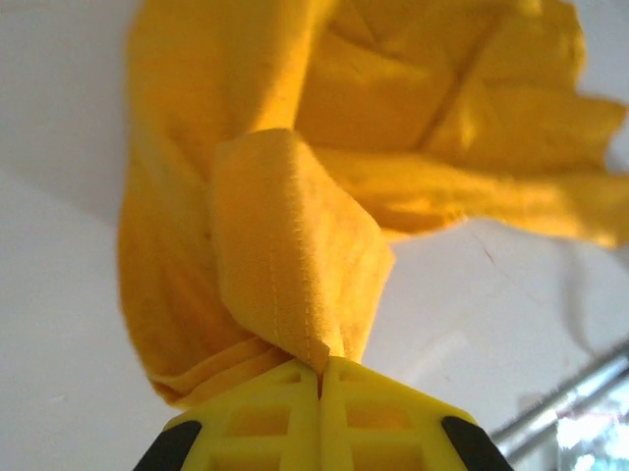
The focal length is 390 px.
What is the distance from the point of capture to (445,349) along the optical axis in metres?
0.288

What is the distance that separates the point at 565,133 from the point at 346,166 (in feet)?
0.680

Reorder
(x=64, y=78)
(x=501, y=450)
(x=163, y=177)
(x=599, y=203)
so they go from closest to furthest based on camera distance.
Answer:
1. (x=163, y=177)
2. (x=64, y=78)
3. (x=501, y=450)
4. (x=599, y=203)

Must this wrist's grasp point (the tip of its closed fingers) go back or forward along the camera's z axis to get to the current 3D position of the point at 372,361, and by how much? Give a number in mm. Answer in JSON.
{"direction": "forward", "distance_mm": 181}

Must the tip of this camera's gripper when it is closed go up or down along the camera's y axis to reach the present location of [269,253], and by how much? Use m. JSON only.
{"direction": "up", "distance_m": 0.030}

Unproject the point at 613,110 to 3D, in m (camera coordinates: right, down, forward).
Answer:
(0.272, -0.114, 0.348)

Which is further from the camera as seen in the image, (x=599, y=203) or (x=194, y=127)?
(x=599, y=203)

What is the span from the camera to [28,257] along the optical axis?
0.235m

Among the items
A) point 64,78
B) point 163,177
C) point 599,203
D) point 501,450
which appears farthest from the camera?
point 599,203

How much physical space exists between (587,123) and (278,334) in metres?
0.375

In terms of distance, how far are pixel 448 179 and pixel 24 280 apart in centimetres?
29.4

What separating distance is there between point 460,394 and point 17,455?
28.7 cm

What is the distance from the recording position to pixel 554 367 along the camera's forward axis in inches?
12.08

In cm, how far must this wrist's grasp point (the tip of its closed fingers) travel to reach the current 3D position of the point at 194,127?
19.0

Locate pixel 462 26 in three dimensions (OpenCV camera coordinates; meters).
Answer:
(0.124, -0.177, 0.323)

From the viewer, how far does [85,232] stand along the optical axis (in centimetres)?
24.4

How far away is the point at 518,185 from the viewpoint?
12.11 inches

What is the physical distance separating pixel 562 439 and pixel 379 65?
1.067 feet

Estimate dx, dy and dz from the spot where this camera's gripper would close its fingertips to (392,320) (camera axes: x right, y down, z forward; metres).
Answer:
(0.055, 0.027, 0.188)

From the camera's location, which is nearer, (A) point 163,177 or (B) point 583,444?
(A) point 163,177

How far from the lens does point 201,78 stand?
0.815ft

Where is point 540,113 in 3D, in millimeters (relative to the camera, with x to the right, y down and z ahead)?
(194, -105, 330)

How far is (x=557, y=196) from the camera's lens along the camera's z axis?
31.4 centimetres

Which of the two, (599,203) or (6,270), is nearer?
(6,270)

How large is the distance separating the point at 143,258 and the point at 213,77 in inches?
4.87

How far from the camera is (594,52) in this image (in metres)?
0.359

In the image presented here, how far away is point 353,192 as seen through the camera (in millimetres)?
281
